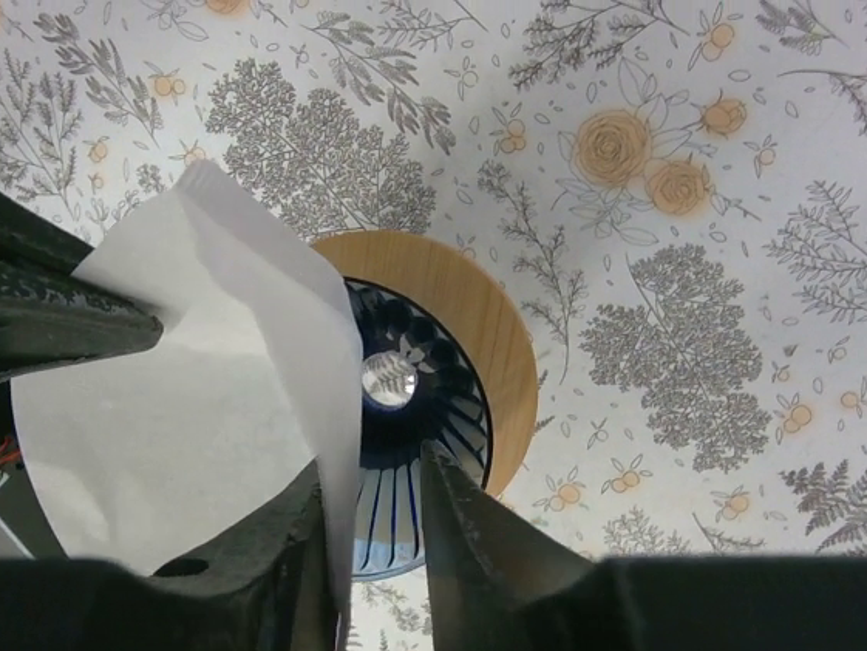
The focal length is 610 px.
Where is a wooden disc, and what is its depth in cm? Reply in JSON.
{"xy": [421, 269], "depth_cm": 21.4}
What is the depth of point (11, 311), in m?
0.095
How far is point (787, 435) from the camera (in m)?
0.333
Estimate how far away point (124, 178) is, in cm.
38.9
